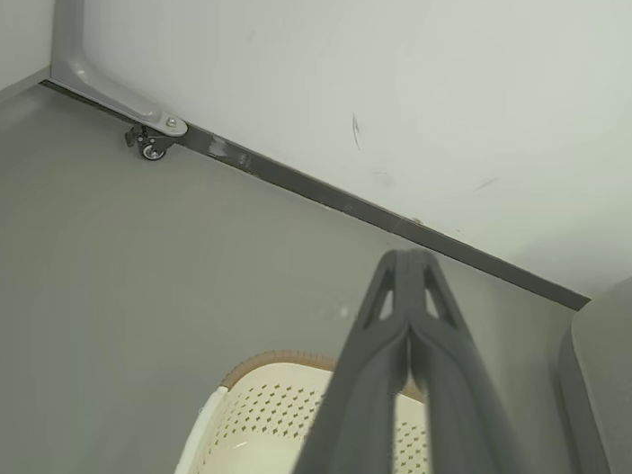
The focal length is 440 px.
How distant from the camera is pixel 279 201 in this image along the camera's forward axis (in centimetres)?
82.8

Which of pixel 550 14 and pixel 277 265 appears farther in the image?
pixel 277 265

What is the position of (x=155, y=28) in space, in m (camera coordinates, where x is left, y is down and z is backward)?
(0.243, -0.318, -0.703)

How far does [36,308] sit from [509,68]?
2.275 ft

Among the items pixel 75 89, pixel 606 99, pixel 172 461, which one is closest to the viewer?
pixel 172 461

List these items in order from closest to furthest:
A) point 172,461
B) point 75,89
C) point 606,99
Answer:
point 172,461 < point 606,99 < point 75,89

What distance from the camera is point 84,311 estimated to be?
23.13 inches

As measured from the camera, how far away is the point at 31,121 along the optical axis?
29.74 inches

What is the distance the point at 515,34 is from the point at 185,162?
58.2cm

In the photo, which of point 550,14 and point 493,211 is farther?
point 493,211

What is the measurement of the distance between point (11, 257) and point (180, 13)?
0.397 metres

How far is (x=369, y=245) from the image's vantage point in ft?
2.750

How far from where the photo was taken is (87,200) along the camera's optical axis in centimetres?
69.4

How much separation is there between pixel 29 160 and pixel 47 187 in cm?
5.8

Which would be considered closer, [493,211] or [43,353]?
[43,353]

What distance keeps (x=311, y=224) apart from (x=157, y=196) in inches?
9.84

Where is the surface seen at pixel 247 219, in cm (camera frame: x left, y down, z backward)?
(11.0, -3.1, -77.5)

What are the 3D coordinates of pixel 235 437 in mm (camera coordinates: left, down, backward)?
(81, 213, -510)

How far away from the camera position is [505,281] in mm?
908

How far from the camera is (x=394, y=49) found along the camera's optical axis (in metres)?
0.641

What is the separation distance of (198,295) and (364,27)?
17.70 inches

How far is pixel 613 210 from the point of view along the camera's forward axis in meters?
0.742

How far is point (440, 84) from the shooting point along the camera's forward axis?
0.660 metres
